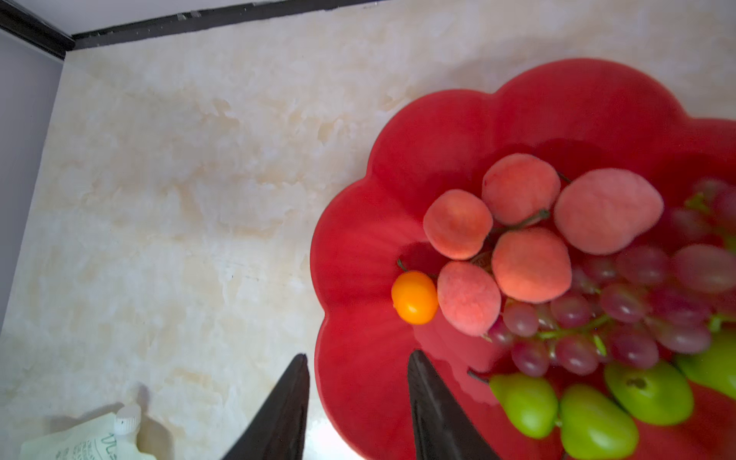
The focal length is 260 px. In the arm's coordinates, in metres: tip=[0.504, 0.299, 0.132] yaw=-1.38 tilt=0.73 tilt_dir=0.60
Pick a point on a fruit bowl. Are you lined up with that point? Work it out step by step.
Fruit bowl: pixel (577, 104)
Going straight down, the gripper lands at: (402, 318)
Error right in the picture ≈ 0.110 m
Error up in the picture ≈ 0.117 m
Picture right, in the arm's axes = (cos(yaw), sin(yaw)) = (cos(-1.38), sin(-1.38)) = (0.190, -0.982)
Picture up, in the arm's axes = (-sin(yaw), cos(yaw)) = (0.982, 0.190)
Move = error right × picture right + error up × picture up = 0.110 × (0.190, -0.982) + 0.117 × (0.982, 0.190) = (0.136, -0.086) m
Goal = tip + move = (0.504, 0.299) + (0.136, -0.086) = (0.640, 0.213) m
Distance to move = √(0.136² + (-0.086)²) = 0.161 m
Lined up (within 0.02 m)? 0.161 ≥ 0.02, so no
